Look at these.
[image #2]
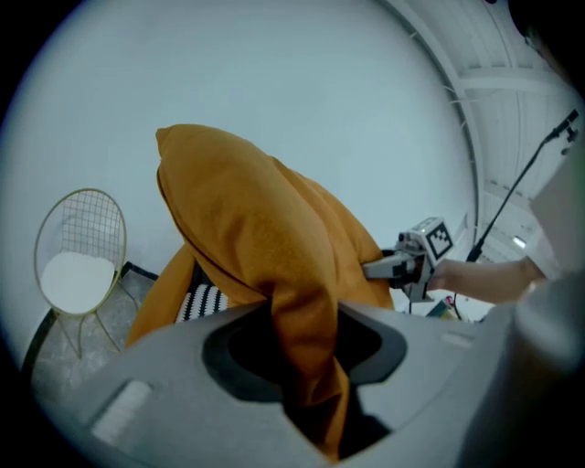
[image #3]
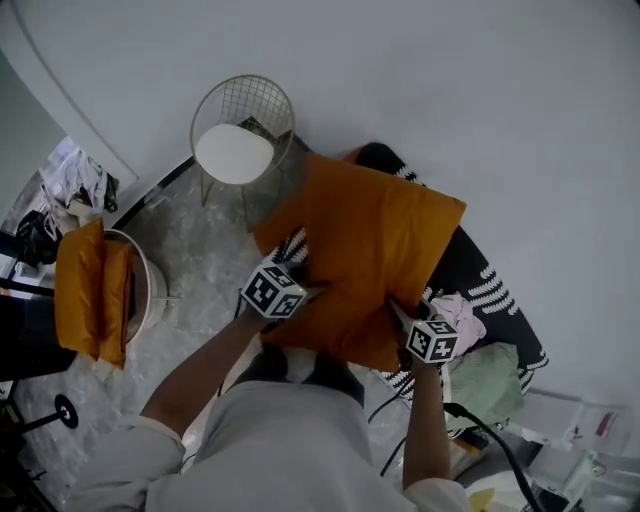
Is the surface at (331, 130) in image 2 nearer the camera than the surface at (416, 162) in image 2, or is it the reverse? the surface at (331, 130) in image 2
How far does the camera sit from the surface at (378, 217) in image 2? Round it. 94 centimetres
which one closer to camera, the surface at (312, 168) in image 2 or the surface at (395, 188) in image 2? the surface at (312, 168) in image 2
